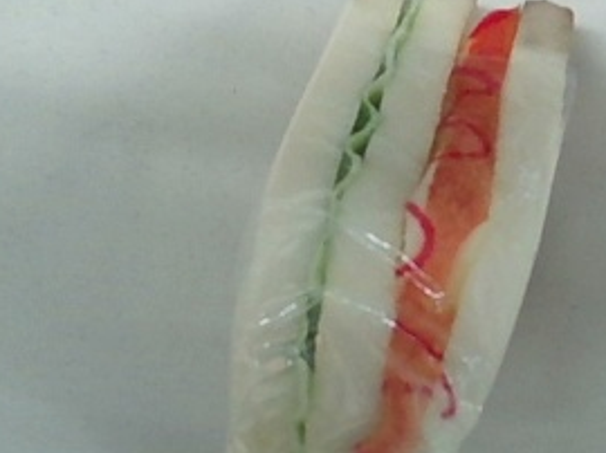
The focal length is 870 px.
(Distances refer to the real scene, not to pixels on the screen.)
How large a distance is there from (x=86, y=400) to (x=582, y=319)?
145mm

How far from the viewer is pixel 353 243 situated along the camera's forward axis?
0.494ft

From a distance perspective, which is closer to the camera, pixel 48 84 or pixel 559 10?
pixel 559 10

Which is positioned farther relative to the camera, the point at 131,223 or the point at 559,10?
the point at 131,223

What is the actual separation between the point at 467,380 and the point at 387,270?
0.91 inches

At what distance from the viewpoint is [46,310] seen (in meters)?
0.256

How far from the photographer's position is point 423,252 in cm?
15.2

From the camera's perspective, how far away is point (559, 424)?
244mm

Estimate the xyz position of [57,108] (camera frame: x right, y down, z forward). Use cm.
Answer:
(-6.2, -3.0, 23.3)

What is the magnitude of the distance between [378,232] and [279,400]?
0.112 feet

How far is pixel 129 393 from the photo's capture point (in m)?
0.262

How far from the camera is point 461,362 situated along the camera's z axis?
146mm

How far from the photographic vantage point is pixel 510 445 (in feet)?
0.817

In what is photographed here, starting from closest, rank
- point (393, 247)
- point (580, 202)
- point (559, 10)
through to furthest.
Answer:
1. point (393, 247)
2. point (559, 10)
3. point (580, 202)

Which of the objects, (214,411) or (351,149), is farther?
(214,411)

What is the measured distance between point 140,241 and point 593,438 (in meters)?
0.140

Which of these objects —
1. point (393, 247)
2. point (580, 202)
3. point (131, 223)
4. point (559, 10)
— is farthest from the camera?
point (131, 223)

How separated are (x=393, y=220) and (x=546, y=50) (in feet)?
0.202

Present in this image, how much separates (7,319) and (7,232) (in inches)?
1.07

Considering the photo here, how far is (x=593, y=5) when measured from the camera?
202 millimetres

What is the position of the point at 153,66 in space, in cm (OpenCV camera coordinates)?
(-3.7, -4.0, 22.5)

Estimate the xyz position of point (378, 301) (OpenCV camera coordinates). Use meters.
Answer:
(0.013, 0.013, 0.145)

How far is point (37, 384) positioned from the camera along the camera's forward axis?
266 mm
